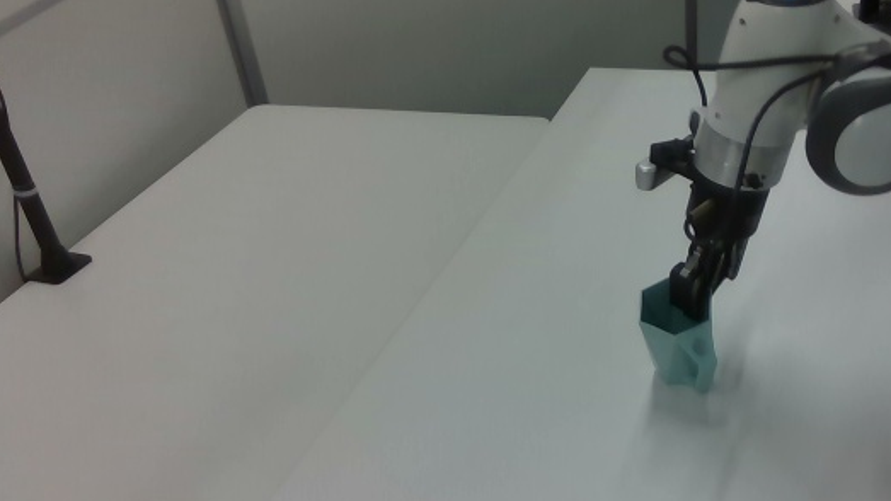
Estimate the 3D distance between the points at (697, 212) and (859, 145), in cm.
20.8
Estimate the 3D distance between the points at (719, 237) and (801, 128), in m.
0.135
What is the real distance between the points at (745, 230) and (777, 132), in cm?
11.0
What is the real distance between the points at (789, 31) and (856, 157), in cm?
12.8
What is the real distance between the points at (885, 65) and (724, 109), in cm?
14.3
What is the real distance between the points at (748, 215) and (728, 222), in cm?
2.1
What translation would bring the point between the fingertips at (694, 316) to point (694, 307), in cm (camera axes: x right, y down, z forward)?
-0.4, -0.8, -2.4
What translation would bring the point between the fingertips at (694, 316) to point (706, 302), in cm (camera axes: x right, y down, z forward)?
0.9, -1.4, -2.6
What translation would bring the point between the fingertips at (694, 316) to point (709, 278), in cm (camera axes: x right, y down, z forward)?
0.7, -3.7, -5.6
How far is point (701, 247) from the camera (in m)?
1.035
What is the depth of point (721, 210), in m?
1.003
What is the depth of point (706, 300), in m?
1.100
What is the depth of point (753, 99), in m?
0.923
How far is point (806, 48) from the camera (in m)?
0.898
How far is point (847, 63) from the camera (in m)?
0.891
